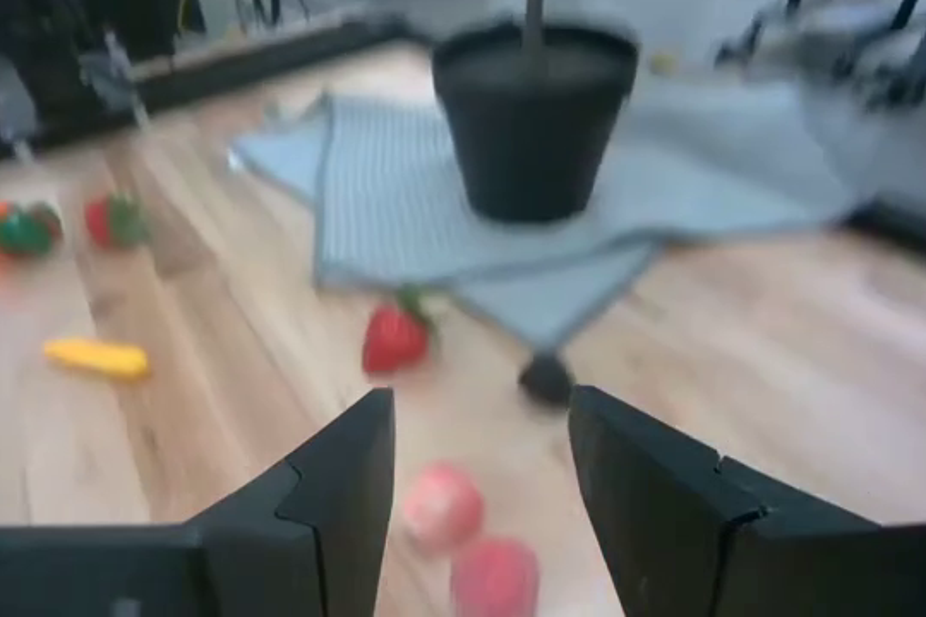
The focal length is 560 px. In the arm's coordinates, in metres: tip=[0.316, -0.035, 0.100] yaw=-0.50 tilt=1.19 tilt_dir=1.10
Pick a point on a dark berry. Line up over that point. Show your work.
Dark berry: at (546, 374)
Going straight down, the gripper lands at: (483, 604)
Offset right in the picture ≈ 0.034 m
Offset up in the picture ≈ 0.096 m
Picture right, in the arm's axes = (cos(yaw), sin(yaw)) = (cos(-0.50), sin(-0.50)) = (0.878, -0.479)
Picture up, in the arm's axes = (-sin(yaw), cos(yaw)) = (0.479, 0.878)
Move = offset right * picture right + offset up * picture up = 0.034 * (0.878, -0.479) + 0.096 * (0.479, 0.878) = (0.076, 0.068) m
Target = tip + move = (0.316, -0.035) + (0.076, 0.068) = (0.392, 0.033) m
Length of the move = sqrt(0.076^2 + 0.068^2) = 0.102 m
Lined up to begin with (within 0.02 m)? 0.102 >= 0.02, so no
